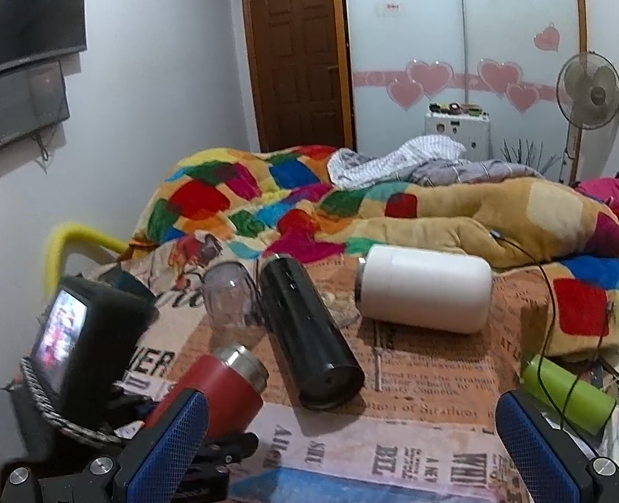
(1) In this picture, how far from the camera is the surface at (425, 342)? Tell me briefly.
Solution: Roughly 344 mm from the viewpoint.
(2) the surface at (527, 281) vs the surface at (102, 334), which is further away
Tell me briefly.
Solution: I think the surface at (527, 281).
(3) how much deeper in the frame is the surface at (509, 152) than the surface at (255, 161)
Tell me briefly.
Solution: Around 743 mm, I think.
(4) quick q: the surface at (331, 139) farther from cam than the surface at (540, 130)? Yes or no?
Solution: yes
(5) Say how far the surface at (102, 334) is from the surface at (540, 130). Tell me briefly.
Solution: The distance is about 2338 mm.
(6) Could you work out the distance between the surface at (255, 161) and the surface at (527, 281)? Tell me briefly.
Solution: It comes to 885 mm.
